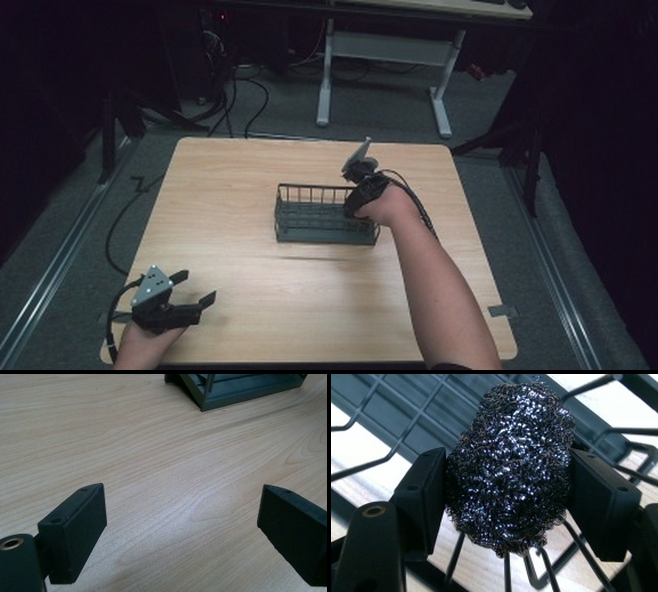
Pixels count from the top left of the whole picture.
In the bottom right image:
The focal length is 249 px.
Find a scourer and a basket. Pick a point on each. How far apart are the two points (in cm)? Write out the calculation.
Scourer: at (512, 466), depth ≈ 7.2 cm
Basket: at (387, 384), depth ≈ 14.7 cm
Gap in the image plane ≈ 8.1 cm
Depth gap = 14.7 - 7.2 = 7.5 cm
Total distance = sqrt(gap in the image plane^2 + depth gap^2) = sqrt(8.1^2 + 7.5^2) = 11.0 cm
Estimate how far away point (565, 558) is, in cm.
11.1
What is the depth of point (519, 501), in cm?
7.1
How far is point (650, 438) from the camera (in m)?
0.167
